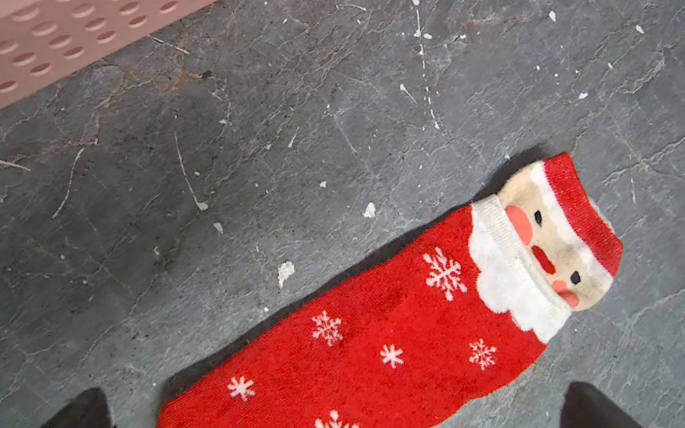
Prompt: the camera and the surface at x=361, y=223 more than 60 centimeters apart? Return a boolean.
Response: false

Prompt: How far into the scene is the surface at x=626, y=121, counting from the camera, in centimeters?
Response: The surface at x=626, y=121 sits about 26.9 centimeters away.

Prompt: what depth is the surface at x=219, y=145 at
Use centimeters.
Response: 22.6 centimeters or so.

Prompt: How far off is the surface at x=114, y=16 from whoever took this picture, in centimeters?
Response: It's 18.0 centimeters away.

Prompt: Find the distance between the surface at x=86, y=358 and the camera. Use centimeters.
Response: That's 21.5 centimeters.

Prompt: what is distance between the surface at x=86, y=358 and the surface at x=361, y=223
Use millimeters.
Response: Around 141 millimeters.

